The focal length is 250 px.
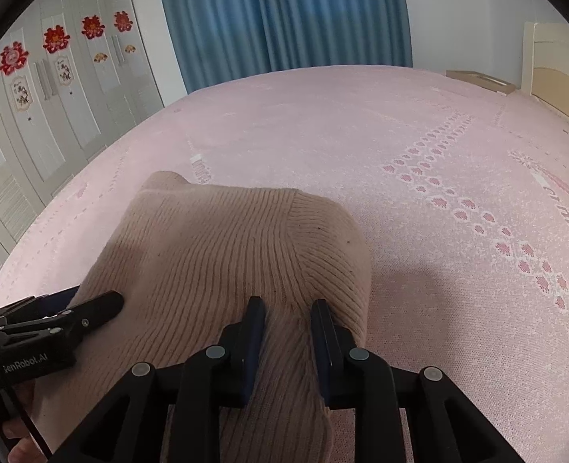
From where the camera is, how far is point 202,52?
158.0cm

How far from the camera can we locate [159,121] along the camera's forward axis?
0.801 meters

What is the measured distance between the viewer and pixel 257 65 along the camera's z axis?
5.401 feet

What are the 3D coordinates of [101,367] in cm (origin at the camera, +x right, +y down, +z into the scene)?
(-10.8, 7.7, 9.7)

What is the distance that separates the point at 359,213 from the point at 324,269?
10.5 cm

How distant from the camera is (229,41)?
59.08 inches

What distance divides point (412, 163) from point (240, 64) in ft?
6.412

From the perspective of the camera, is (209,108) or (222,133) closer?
(222,133)

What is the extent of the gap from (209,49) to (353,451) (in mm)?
2287

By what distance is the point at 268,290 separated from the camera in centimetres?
12.4

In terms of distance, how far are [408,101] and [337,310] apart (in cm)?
56.1

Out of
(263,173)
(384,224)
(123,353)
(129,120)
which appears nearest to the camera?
(123,353)

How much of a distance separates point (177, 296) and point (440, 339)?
16.1 centimetres

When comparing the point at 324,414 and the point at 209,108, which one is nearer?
the point at 324,414

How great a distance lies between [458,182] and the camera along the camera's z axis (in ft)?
0.737

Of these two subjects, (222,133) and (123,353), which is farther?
(222,133)

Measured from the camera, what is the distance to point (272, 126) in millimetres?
425

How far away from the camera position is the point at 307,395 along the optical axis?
85 millimetres

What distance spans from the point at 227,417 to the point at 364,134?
14.74 inches

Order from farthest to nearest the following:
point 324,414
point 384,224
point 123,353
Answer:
point 384,224
point 123,353
point 324,414

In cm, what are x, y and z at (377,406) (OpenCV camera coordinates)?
(2.5, 4.6, 5.0)

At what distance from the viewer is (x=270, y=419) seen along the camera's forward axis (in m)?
0.078

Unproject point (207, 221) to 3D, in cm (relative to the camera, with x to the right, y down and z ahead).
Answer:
(-5.4, -0.8, 16.8)
